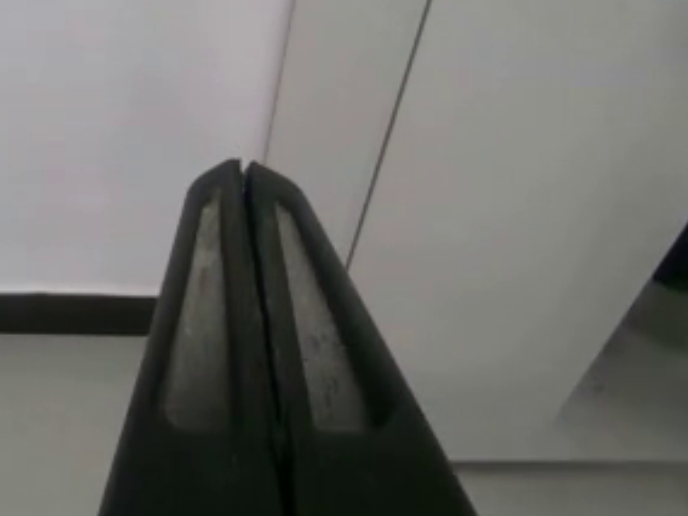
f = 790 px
pixel 144,267 depth estimate: 75 cm
camera-nearest of pixel 476,27 and pixel 686,102: Pixel 476,27
estimated 3D distance, pixel 207,88 to pixel 621,253: 33 cm
estimated depth of pixel 621,253: 54 cm
measured distance pixel 476,27 to pixel 146,56: 31 cm
pixel 207,88/pixel 643,359 farther from lens: Pixel 643,359
pixel 146,56 depth estimate: 60 cm
